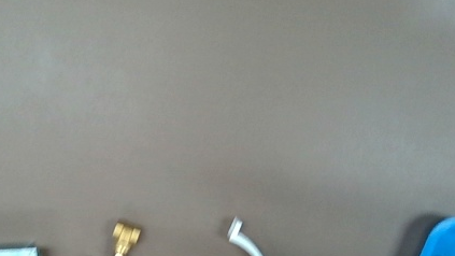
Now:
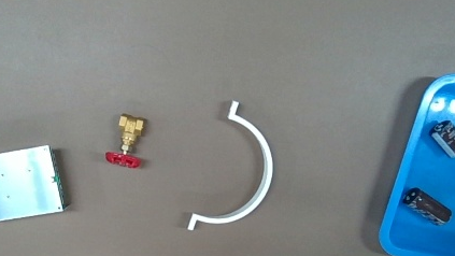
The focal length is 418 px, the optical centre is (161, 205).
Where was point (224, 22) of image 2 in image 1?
[233, 138]
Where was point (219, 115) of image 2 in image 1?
[220, 232]
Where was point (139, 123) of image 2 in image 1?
[135, 233]
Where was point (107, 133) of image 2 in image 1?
[99, 237]
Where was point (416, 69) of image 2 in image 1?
[422, 204]
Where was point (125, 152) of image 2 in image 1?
out of view
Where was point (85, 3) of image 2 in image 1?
[90, 103]
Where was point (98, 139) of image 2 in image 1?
[89, 242]
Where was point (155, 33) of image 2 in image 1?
[160, 142]
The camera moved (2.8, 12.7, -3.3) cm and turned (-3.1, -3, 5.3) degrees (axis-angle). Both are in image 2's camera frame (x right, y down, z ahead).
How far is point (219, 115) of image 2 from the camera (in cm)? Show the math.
Same point in image 1: (220, 232)
Lens distortion: small
Corrected for the turn = (220, 232) rotated by (3.1, 3, -5.3) degrees = (244, 203)
Shift in y = 203 − 115 = 88 px
Pixels from centre = 203 − 205 = -2 px
Depth = (focal length × move down − pixels from centre × move ahead) / shift = (418 × 12.7 − (-2) × (-3.3)) / 88 = (5308.6 − 6.6) / 88 = 5302 / 88 = 60.2 cm
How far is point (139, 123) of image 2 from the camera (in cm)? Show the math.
Same point in image 1: (135, 233)
Lens distortion: small
Corrected for the turn = (135, 233) rotated by (3.1, 3, -5.3) degrees = (159, 212)
Shift in y = 212 − 123 = 89 px
Pixels from centre = 212 − 205 = 7 px
Depth = (focal length × move down − pixels from centre × move ahead) / shift = (418 × 12.7 − 7 × (-3.3)) / 89 = (5308.6 − (-23.1)) / 89 = 5331.7 / 89 = 59.9 cm
